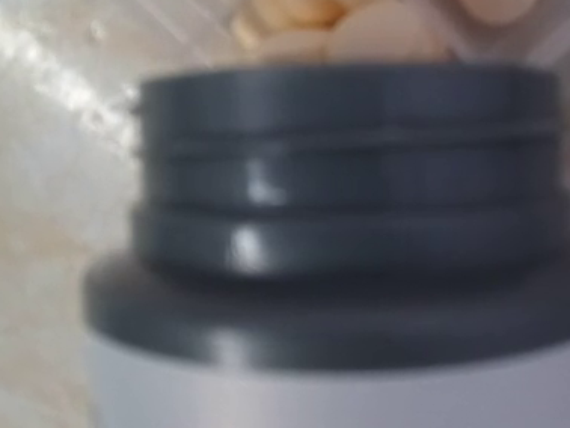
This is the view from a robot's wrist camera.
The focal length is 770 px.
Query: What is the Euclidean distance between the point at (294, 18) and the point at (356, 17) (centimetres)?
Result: 1.2cm
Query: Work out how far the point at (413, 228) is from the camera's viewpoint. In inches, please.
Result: 2.2in
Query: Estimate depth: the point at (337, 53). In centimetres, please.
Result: 8.7cm
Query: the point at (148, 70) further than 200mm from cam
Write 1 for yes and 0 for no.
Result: 0
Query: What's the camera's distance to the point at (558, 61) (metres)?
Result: 0.105m
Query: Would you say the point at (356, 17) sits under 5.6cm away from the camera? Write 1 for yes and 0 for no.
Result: 0
